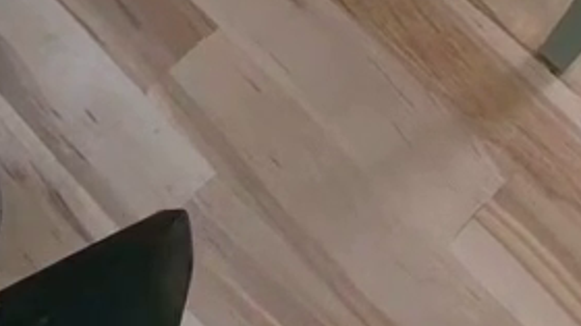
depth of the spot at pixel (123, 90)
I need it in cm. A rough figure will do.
30 centimeters
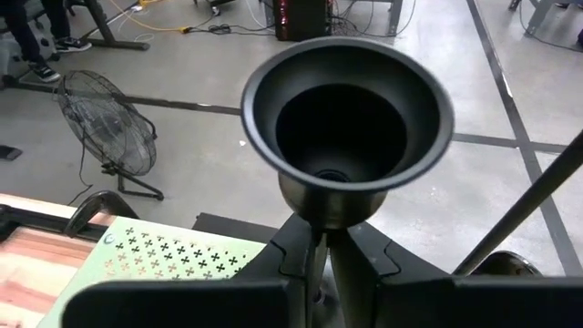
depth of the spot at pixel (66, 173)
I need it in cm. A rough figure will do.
162 centimeters
